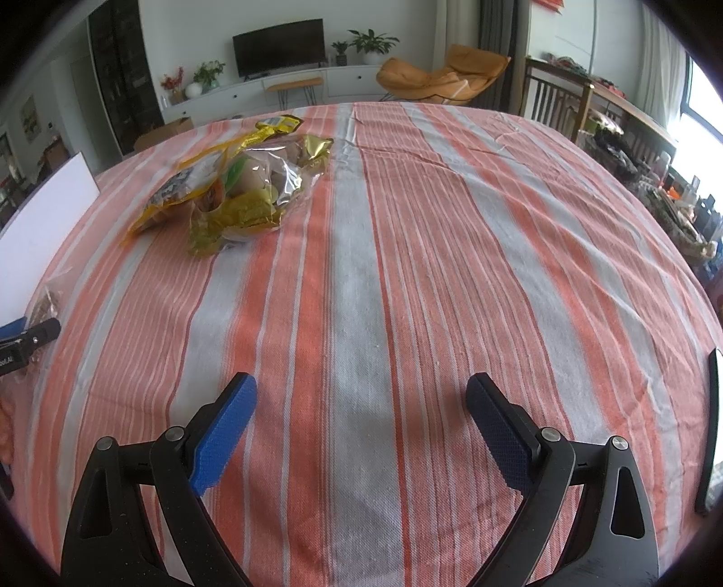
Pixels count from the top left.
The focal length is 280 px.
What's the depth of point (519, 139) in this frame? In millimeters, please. Roughly 313 millimeters.
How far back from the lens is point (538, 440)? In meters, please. About 0.063 meters from the camera.
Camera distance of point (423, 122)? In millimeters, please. Its depth is about 332 millimeters.
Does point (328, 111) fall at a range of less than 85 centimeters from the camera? yes
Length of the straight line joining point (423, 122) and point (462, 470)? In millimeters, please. Somewhere around 405 millimeters.
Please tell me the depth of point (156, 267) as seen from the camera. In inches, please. It's 6.9 inches away.
